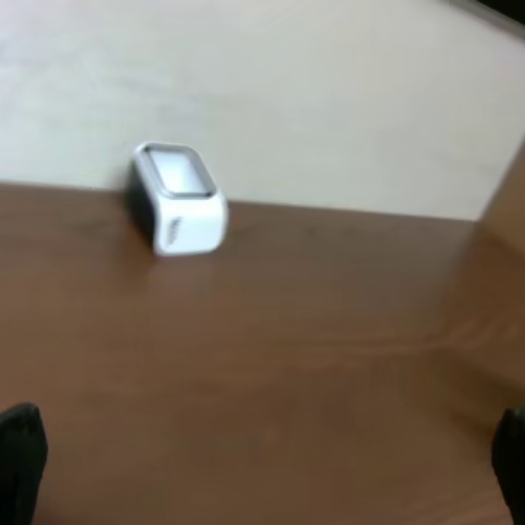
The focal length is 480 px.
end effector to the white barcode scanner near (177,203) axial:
16 inches
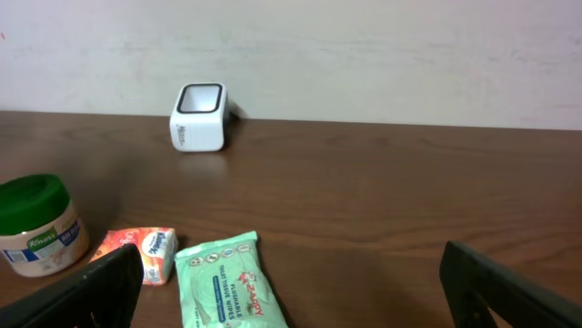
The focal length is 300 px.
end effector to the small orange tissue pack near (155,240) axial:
6 inches
